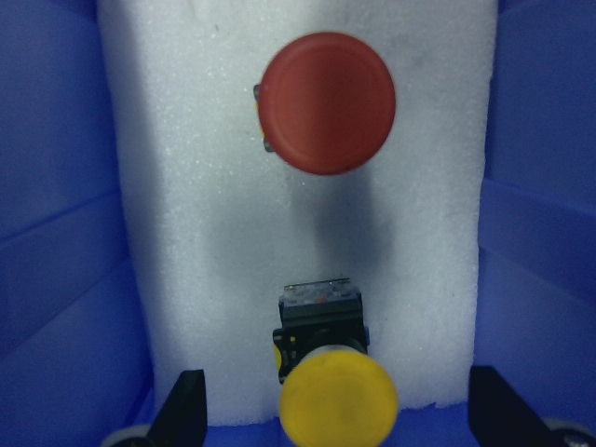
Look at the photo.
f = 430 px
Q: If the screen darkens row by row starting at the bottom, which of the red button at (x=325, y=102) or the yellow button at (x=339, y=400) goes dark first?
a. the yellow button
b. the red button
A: a.
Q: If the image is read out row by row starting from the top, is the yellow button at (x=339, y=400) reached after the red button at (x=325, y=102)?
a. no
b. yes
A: b.
